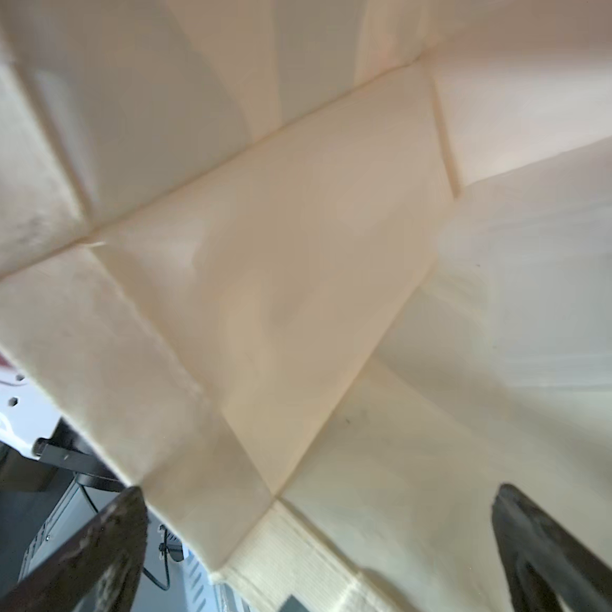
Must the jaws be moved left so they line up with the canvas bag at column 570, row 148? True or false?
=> false
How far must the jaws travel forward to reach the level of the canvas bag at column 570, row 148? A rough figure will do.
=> Looks like 19 centimeters.
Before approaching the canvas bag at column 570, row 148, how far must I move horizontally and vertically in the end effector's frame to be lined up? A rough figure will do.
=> Move 17 centimeters to the right and 7 centimeters up.
